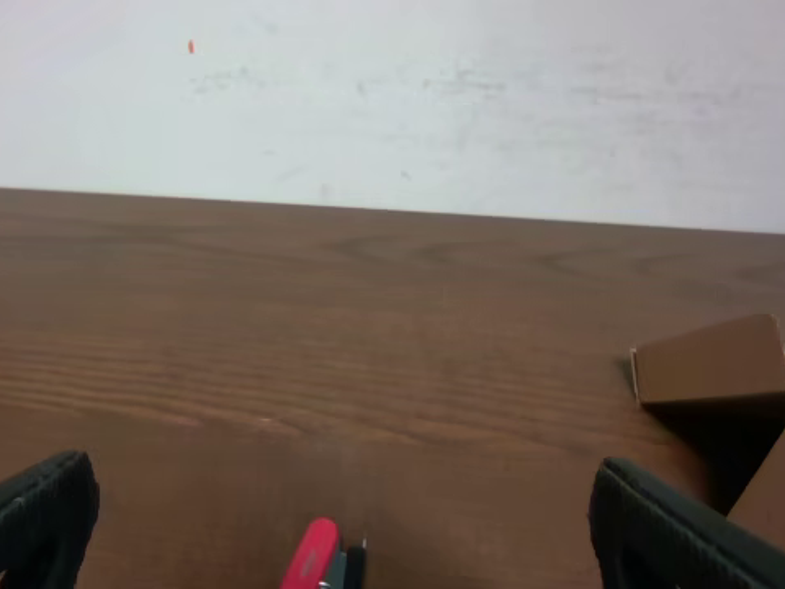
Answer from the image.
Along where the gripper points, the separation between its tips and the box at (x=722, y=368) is 165 millimeters.
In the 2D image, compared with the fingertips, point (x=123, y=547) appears lower.
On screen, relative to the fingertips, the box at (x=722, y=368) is higher.
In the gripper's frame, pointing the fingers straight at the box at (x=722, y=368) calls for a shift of 205 millimeters right and 86 millimeters down.
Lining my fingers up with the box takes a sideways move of 205 millimeters right.
